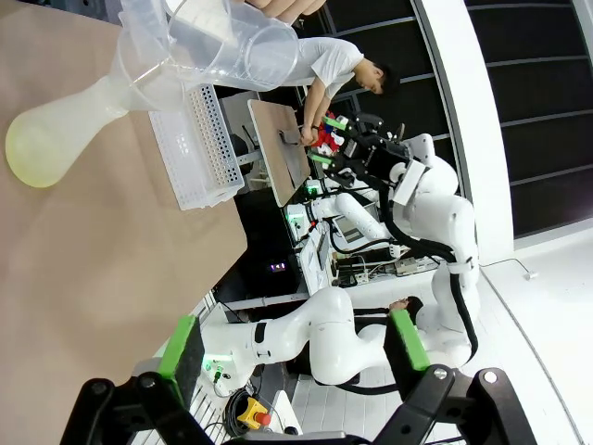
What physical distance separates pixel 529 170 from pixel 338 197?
378.2 cm

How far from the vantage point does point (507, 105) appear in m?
3.664

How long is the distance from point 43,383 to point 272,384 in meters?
2.899

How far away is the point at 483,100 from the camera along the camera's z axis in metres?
3.591

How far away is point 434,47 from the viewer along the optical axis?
356.3cm

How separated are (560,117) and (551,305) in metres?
2.670

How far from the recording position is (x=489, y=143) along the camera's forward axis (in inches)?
146.73

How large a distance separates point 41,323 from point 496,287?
4398 mm

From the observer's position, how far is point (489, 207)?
3959 mm

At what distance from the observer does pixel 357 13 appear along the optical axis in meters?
3.705

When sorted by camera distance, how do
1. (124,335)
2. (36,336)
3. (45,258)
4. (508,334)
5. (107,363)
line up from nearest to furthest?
(36,336), (45,258), (107,363), (124,335), (508,334)

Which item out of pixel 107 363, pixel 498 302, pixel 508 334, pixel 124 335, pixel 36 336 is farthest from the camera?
pixel 498 302

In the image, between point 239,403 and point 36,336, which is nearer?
point 36,336

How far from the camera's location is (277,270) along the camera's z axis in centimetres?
260.4

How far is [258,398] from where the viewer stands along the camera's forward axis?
962mm

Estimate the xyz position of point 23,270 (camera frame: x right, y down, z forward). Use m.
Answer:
(-0.309, 0.046, 0.290)

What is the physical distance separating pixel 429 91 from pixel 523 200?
207.9cm

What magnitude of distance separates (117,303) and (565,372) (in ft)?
11.530

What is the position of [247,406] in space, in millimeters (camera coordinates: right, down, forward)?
(-143, 530, 904)

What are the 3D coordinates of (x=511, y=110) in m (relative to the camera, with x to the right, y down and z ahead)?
(2.917, -1.599, 3.673)

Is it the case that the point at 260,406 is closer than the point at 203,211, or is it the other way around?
the point at 203,211

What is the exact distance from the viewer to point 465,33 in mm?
3384
